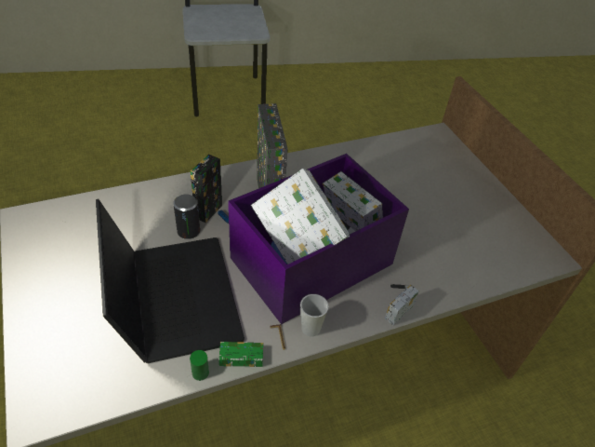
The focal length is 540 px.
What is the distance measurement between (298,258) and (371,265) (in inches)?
10.05

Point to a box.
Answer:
(402, 304)

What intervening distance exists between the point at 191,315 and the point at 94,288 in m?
0.275

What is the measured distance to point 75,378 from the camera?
4.041 ft

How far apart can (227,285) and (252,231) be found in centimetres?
21.3

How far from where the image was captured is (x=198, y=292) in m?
1.406

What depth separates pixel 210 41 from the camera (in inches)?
107.98

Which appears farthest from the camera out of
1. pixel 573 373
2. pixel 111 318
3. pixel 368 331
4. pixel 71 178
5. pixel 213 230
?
pixel 71 178

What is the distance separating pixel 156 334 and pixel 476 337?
1358 millimetres

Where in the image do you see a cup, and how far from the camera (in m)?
(312, 308), 1.349 m

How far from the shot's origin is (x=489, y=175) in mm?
1841

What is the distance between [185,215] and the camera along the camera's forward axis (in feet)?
4.839

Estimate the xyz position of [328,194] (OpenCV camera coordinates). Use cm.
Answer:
(8.5, -8.0, 146.8)

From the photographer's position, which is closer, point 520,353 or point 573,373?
point 520,353

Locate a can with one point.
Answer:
(187, 216)

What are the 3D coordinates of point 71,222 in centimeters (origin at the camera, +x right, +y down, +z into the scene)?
(-65.6, -0.4, 156.5)

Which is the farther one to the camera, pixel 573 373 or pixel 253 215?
pixel 573 373

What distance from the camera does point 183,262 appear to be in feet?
4.831

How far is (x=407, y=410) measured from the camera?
1915mm

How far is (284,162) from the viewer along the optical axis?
4.757 ft
